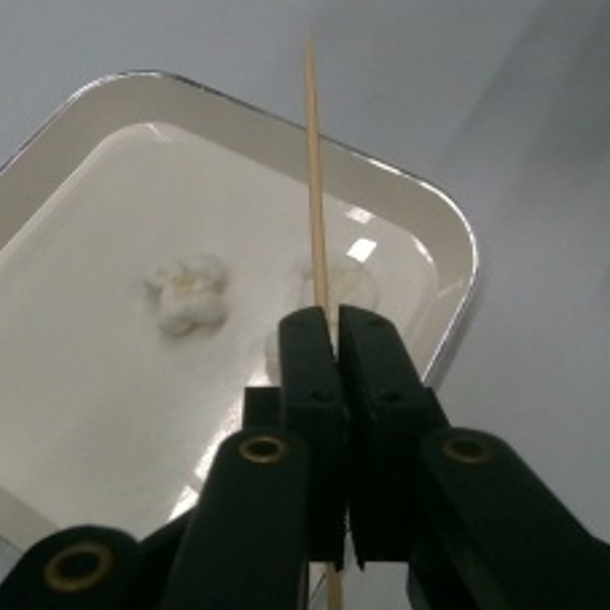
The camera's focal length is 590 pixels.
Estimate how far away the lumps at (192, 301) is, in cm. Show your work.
True span: about 2.1 cm
Opposite edges: (181, 261), (200, 328)
Span in the image = sqrt((200 - 181)^2 + (328 - 261)^2) = 70 px
Distance = focal length * true span / span in the image = 590 * 2.1 / 70 = 17.7 cm
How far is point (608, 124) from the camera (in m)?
0.216
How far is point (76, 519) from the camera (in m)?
0.160
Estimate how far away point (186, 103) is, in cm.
20.9
